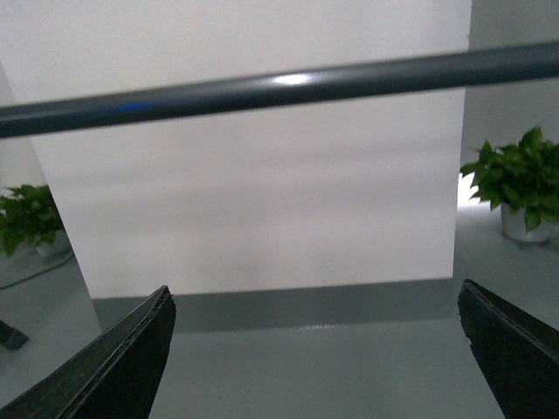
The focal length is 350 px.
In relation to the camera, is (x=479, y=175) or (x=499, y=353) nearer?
(x=499, y=353)

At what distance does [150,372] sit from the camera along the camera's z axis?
8.4cm

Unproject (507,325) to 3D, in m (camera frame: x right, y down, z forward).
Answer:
(0.053, 0.026, 0.080)

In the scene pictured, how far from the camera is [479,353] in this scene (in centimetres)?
9.0

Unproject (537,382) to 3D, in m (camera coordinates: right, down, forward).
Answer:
(0.055, 0.036, 0.073)

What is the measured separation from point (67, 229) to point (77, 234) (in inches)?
0.90

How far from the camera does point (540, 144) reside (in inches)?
44.82

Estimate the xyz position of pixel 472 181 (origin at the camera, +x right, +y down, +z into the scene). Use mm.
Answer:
(669, -114, 1203)

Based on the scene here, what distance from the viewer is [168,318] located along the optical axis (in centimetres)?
9.3

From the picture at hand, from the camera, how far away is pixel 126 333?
7.6cm

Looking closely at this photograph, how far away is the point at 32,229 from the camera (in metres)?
1.259

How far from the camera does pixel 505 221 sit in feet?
3.955

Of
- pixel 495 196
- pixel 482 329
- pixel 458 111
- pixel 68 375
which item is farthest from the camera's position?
pixel 495 196

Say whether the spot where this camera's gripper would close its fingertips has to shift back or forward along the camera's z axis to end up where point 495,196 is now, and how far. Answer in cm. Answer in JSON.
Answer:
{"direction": "forward", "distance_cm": 105.1}

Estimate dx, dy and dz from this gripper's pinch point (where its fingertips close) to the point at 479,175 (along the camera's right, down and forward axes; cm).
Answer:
(67.8, -15.6, 108.4)

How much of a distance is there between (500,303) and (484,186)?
1.275 m

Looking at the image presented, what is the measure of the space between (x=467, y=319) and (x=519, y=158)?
50.88 inches

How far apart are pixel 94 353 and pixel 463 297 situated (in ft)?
0.311

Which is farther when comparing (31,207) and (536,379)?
(31,207)

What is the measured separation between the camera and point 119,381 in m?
0.071

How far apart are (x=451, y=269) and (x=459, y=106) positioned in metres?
0.366

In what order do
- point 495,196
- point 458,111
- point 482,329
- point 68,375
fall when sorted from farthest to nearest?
point 495,196
point 458,111
point 482,329
point 68,375

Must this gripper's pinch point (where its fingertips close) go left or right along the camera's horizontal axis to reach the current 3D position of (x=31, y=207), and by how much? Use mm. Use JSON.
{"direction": "left", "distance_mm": 913}

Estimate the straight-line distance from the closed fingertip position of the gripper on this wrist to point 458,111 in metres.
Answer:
0.691

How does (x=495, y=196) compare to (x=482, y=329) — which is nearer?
(x=482, y=329)

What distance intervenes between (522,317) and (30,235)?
152.5 cm

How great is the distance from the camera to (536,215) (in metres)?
1.061
